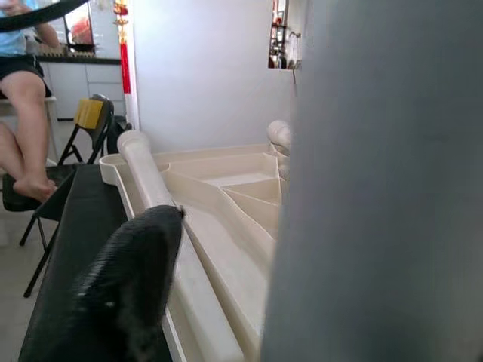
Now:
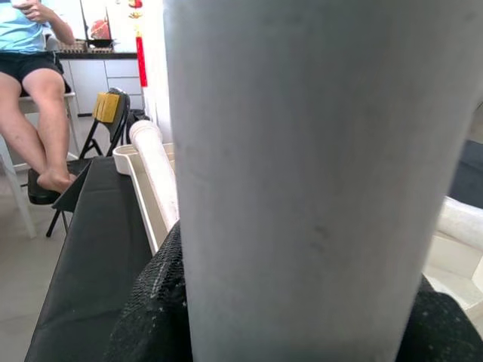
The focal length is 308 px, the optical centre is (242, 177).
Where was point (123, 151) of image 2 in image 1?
[109, 161]
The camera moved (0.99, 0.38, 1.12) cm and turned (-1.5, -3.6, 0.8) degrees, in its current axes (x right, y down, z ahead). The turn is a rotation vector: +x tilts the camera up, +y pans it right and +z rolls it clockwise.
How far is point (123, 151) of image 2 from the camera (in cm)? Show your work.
Match in image 1: (109, 161)
Lens distortion: small
Corrected for the turn = (109, 161) rotated by (1.5, 3.6, -0.8) degrees = (131, 155)
Parallax in x = 131 - 123 = 8 px, too small to triangulate
Depth by eye ≈ 50.8 cm
